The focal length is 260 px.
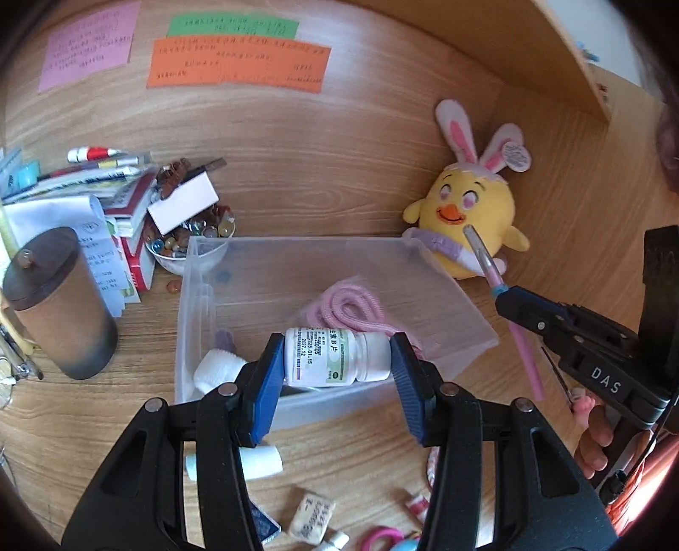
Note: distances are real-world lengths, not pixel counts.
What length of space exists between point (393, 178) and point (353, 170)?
7.3cm

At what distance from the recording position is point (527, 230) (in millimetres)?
339

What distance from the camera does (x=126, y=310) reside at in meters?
0.21

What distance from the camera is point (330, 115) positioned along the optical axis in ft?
0.94

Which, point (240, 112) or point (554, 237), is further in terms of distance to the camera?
point (554, 237)

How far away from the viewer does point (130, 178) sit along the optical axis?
15.6 centimetres

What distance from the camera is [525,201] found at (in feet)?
1.09

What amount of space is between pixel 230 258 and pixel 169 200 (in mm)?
88

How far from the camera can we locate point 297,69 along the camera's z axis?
229mm

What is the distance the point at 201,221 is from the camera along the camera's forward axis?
0.26 metres

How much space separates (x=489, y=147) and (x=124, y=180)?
0.47 m

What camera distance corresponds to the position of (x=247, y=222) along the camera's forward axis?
340 mm

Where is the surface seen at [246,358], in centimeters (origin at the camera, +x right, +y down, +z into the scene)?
(-8.4, 7.6, 21.7)

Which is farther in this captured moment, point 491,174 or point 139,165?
point 491,174

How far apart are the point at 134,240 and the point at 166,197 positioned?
5.9 cm

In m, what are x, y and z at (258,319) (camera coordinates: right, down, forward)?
(-0.083, 0.046, 0.254)

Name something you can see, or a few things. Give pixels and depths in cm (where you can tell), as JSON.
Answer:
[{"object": "small white roll", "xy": [219, 371], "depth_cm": 13.6}, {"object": "dark lid", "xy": [46, 270]}, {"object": "coiled pink cord", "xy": [352, 305]}, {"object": "green-and-white label", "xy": [335, 358], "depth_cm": 10.8}, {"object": "wooden desk", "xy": [340, 178], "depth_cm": 35.5}, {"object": "clear plastic storage bin", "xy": [204, 271]}]

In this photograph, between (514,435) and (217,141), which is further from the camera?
(217,141)
